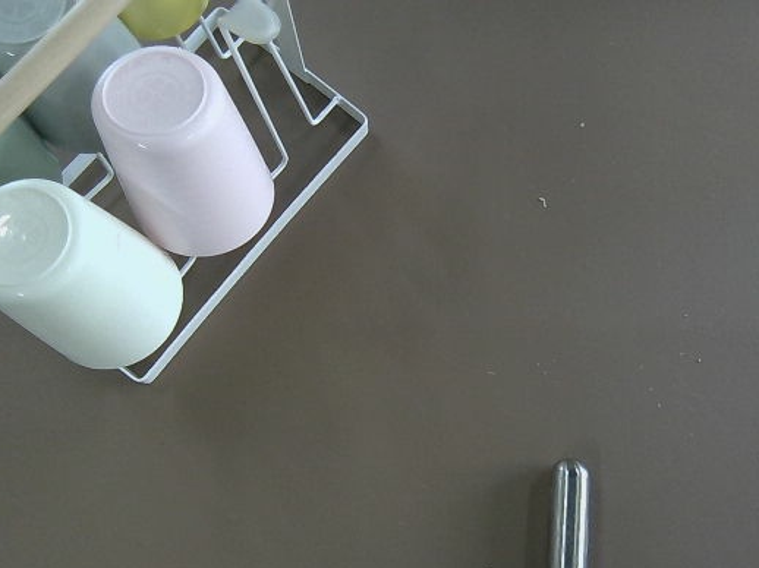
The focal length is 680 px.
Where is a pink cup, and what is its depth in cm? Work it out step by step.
Pixel: (192, 172)
Endpoints: (132, 52), (230, 249)
Size in the image = √((230 − 132)² + (249 − 52)²) = 220 px
True size ≈ 10.0 cm
Distance from the camera = focal length × true size / size in the image = 680 × 10.0 / 220 = 30.9 cm
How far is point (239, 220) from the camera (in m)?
0.349
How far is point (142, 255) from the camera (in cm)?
32.5
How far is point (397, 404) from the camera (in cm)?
44.0
